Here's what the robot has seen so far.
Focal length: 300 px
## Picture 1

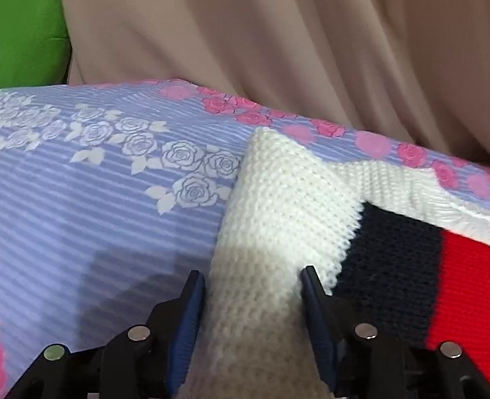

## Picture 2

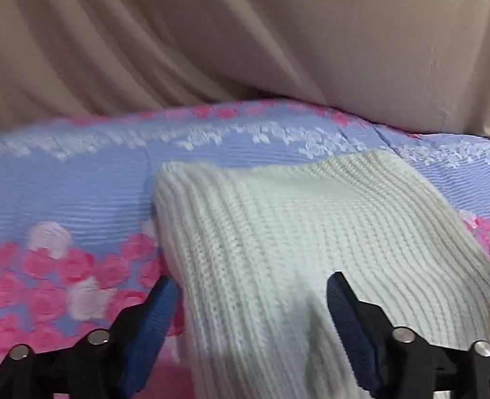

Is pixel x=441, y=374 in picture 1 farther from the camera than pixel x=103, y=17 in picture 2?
Nope.
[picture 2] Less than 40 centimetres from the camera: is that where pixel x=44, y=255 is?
Yep.
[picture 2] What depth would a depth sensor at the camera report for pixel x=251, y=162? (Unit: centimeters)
30.9 centimetres.
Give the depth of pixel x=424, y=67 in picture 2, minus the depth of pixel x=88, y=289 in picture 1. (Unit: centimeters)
28.5 centimetres.
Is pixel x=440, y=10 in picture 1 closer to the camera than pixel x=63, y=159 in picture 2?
Yep.
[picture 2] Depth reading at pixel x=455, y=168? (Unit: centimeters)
38.9 centimetres.
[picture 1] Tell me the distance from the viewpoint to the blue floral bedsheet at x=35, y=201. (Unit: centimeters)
13.1 centimetres.
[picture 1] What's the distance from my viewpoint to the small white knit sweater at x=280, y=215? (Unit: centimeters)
12.5 centimetres.
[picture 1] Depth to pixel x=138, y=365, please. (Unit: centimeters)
6.4 centimetres.
